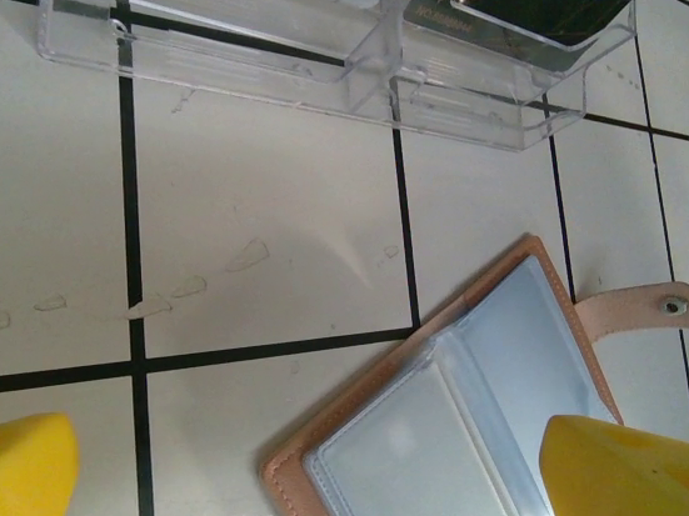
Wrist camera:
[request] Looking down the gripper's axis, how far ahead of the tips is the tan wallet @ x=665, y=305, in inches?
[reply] Roughly 4.4 in.
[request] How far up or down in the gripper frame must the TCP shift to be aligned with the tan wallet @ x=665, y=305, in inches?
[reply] Down by 1.6 in.
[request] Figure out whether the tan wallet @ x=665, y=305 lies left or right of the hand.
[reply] Right.
